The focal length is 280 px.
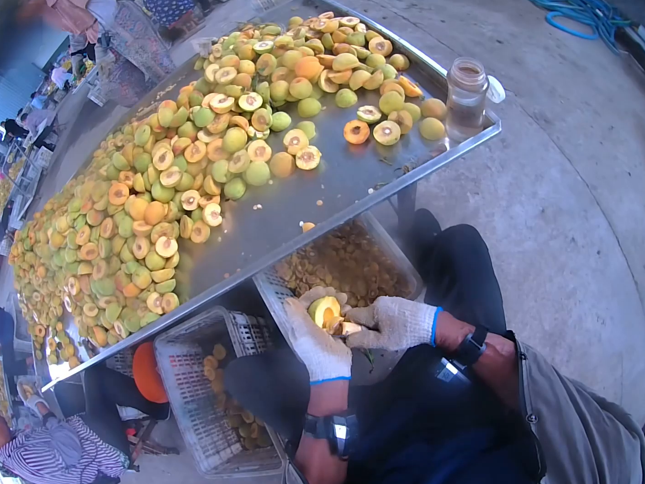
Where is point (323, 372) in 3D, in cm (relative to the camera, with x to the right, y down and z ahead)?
(0.4, 18.6, 37.1)

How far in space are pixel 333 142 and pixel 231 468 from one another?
1048 mm

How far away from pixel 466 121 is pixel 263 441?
1.206m

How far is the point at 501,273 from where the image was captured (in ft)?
2.791

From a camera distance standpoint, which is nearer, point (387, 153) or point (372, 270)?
point (387, 153)

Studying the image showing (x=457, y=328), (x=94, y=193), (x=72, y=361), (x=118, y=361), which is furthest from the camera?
(x=118, y=361)

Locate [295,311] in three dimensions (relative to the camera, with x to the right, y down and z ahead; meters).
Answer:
(-0.039, 0.102, 0.402)

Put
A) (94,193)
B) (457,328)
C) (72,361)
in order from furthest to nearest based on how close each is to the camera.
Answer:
(72,361)
(94,193)
(457,328)

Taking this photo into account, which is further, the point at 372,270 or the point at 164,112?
the point at 372,270

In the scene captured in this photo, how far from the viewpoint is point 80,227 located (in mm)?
645

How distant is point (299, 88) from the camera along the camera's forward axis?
66.5cm

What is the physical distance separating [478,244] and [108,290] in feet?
3.065

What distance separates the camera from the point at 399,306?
41.0 cm

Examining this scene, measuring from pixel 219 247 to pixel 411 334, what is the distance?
0.522 meters

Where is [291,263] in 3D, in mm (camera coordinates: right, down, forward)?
(-108, 74, 974)

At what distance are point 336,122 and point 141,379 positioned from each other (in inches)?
45.97

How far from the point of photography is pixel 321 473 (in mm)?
309

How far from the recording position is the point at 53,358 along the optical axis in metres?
0.821

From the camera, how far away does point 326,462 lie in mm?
320

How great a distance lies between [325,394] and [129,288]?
0.625m

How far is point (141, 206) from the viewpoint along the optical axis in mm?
661

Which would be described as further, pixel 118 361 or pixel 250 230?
pixel 118 361

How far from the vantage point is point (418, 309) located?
1.312 feet
